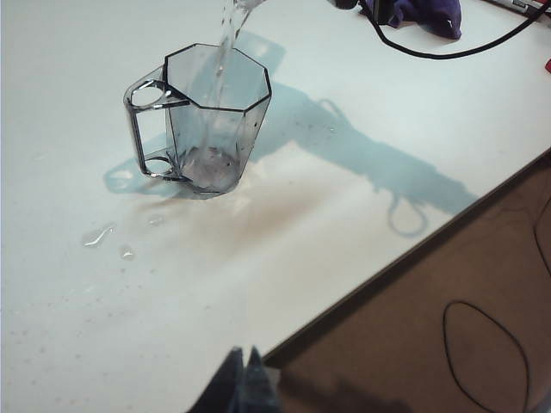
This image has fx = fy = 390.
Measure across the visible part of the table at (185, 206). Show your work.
Actual span: about 42.8 cm
Endpoints: (6, 206), (467, 206)
Span in pixels = 467 - 6 = 461 px
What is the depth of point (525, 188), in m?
0.533
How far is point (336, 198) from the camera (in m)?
0.387
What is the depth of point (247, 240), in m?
0.334
